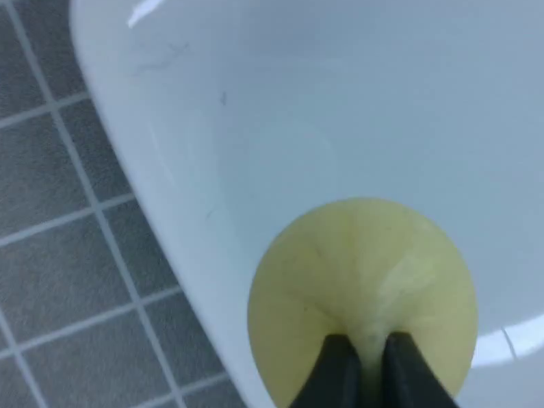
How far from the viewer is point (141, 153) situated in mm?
219

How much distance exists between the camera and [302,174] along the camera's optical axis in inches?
9.16

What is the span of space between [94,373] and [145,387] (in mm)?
20

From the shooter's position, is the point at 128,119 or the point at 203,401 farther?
the point at 203,401

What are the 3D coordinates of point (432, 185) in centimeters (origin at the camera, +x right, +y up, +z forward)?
(6.2, 0.7, 23.5)

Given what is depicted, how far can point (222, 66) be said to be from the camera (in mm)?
226

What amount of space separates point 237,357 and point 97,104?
10.4 centimetres

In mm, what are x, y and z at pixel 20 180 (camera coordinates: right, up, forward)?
(-90, 8, 237)

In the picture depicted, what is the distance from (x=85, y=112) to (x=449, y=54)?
0.136 meters

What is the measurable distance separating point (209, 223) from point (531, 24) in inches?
5.63

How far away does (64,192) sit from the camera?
0.783 ft

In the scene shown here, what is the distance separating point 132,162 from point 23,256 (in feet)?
0.199

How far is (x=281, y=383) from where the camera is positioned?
0.460ft

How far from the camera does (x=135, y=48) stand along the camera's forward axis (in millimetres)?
215

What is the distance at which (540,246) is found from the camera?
0.788ft

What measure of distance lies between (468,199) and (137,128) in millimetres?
126

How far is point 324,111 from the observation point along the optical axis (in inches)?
9.05

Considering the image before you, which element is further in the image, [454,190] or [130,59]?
[454,190]

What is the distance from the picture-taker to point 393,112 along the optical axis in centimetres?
23.1

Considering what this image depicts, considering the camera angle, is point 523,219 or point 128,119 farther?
point 523,219

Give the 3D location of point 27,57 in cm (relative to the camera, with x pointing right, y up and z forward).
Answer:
(-8.6, 5.2, 23.2)
